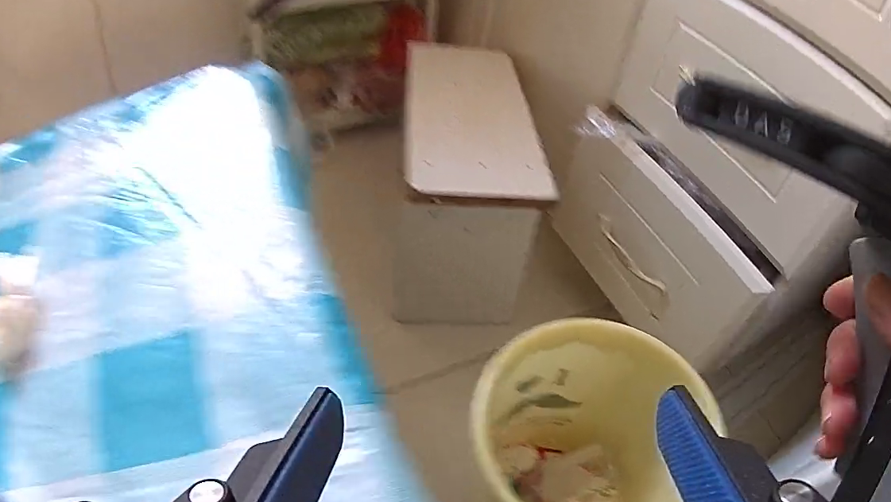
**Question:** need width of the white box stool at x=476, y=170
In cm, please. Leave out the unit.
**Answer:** 16.8

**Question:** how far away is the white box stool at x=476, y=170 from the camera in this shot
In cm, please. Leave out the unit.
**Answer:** 54.7

